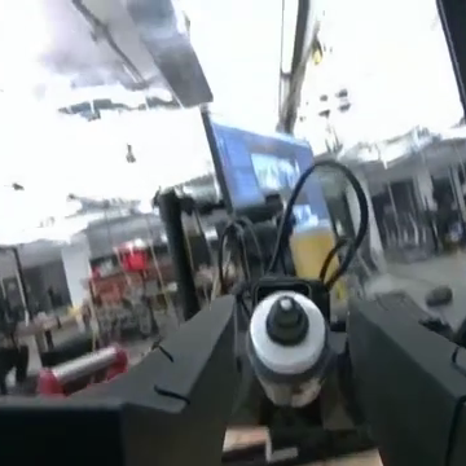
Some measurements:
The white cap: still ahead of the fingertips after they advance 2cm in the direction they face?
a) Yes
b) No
a) Yes
